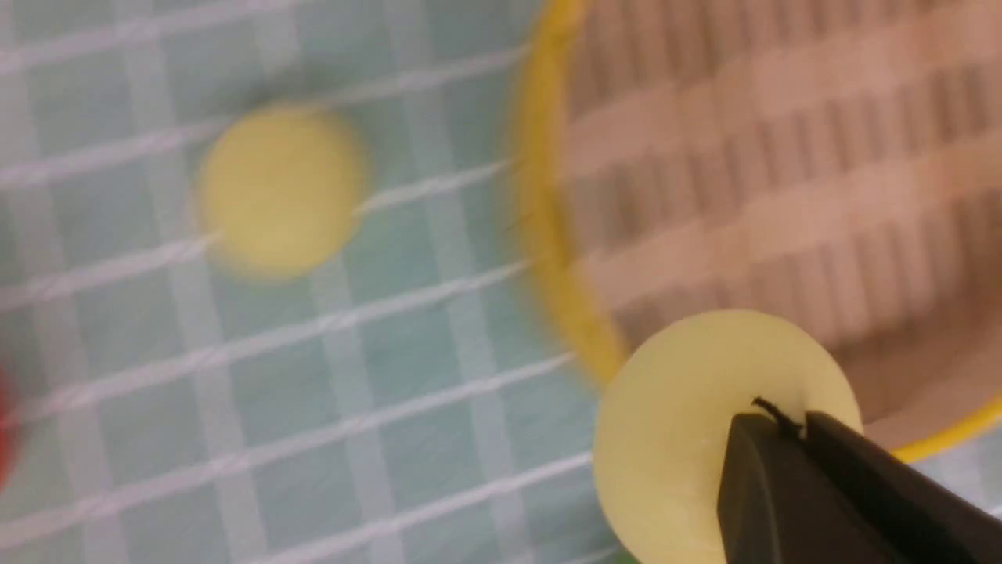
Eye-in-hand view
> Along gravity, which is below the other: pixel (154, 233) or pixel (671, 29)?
pixel (154, 233)
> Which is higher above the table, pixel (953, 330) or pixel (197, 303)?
pixel (953, 330)
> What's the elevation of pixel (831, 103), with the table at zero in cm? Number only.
3.0
